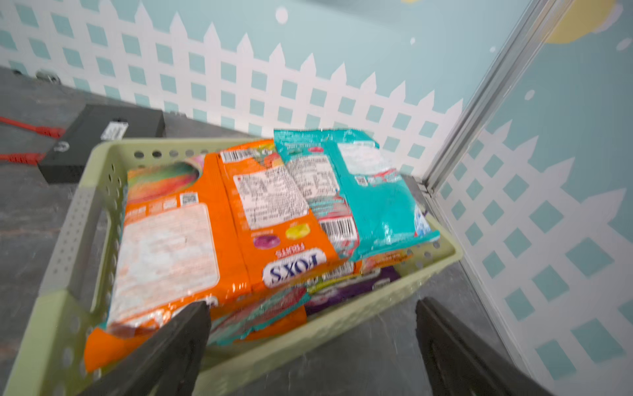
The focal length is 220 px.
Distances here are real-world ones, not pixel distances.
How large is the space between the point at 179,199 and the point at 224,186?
3.3 cm

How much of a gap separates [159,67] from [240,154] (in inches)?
14.53

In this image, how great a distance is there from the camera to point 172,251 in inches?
5.34

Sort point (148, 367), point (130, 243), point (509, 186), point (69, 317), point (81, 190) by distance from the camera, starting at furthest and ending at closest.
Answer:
1. point (509, 186)
2. point (81, 190)
3. point (130, 243)
4. point (69, 317)
5. point (148, 367)

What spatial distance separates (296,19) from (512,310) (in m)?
0.54

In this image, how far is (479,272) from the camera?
0.38 m

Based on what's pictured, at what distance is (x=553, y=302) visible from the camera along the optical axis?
270 mm

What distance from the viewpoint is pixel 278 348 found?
0.12 m

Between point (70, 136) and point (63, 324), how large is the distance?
291mm

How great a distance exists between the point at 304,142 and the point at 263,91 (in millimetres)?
241

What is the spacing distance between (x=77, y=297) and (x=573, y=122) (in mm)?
515

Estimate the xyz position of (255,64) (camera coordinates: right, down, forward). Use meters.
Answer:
(-0.108, -0.228, 0.425)

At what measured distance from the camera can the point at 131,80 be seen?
45.2cm

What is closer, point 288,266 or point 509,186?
point 288,266

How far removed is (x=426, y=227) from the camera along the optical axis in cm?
20.6

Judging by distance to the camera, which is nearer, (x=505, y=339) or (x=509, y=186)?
(x=505, y=339)

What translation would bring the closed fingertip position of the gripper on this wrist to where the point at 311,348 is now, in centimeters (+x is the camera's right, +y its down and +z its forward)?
(0.0, 7.7, 9.8)

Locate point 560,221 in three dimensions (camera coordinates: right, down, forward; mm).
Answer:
(314, 35, 279)

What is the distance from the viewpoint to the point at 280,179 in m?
0.20

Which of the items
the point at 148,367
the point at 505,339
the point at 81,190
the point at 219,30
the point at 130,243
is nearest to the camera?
the point at 148,367

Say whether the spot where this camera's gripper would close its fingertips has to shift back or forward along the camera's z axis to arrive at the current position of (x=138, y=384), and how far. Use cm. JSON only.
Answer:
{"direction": "back", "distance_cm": 3.5}

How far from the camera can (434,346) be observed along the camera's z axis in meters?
0.09

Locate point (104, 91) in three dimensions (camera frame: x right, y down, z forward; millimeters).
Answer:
(-438, -197, 468)

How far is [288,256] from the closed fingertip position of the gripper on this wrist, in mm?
55

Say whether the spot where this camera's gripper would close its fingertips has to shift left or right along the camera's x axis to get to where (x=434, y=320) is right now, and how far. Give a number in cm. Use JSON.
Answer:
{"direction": "right", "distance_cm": 4.6}

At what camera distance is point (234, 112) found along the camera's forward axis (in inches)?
18.86
